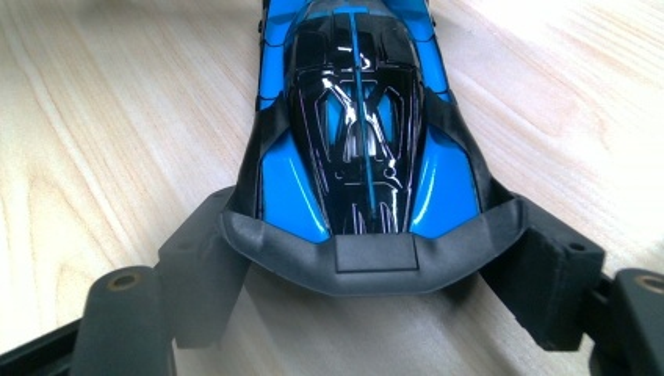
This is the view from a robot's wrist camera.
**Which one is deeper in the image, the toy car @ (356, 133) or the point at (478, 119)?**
The point at (478, 119)

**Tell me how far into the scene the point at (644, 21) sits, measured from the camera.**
16.3 cm

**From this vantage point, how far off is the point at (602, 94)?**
14.0 cm

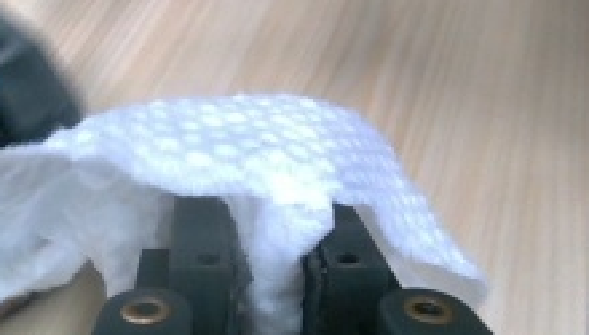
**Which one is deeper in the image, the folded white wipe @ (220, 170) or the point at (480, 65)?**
The point at (480, 65)

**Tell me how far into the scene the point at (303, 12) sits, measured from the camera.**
19.3 cm

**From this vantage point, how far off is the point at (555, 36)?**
21.8 cm

